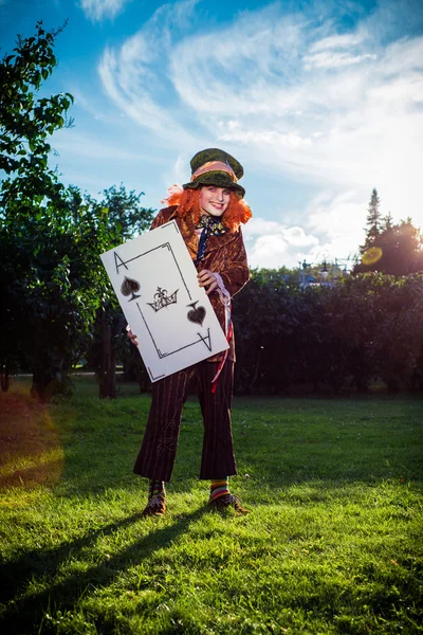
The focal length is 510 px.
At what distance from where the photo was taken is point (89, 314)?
291 inches

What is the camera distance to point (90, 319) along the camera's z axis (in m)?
7.54

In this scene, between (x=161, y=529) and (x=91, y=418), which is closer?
(x=161, y=529)

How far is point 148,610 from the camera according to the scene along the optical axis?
200 centimetres

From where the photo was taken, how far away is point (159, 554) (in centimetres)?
253

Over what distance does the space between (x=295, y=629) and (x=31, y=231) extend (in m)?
5.93

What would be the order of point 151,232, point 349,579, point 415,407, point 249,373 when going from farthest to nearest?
point 249,373 > point 415,407 > point 151,232 > point 349,579

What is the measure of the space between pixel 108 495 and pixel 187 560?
1.46 metres

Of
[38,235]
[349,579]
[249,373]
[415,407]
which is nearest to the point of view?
[349,579]

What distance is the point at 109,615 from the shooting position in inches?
77.4

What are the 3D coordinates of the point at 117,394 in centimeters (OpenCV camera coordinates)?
(-264, 217, 1427)

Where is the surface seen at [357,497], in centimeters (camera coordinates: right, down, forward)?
(106, 130, 365)

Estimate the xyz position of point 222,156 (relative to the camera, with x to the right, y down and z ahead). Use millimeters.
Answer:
(81, -1182, 3703)

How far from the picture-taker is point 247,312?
1424 cm

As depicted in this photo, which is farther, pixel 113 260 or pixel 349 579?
pixel 113 260

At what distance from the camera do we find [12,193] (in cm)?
504

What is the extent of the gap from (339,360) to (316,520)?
12198 millimetres

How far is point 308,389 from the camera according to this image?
16078 millimetres

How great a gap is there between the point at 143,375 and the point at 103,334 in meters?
3.12

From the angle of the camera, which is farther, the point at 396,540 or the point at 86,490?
the point at 86,490

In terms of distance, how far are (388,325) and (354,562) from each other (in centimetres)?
1258

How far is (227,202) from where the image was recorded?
361 cm

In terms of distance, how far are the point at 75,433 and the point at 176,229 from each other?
4352 mm
